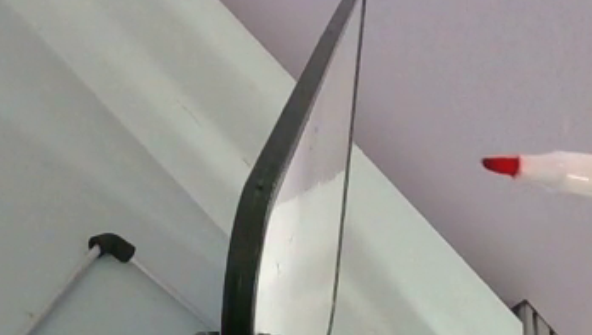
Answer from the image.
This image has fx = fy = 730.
Depth to the surface at (541, 60), please. (Unit: centimeters) The camera sees the surface at (541, 60) at a depth of 76.7 cm.
Does the surface at (497, 330) fall at a range of less than 32 cm from the camera? no
Tell me the distance from the camera to the surface at (177, 264). (Unit: centimeters) The surface at (177, 264) appears at a camera distance of 41.6 cm.
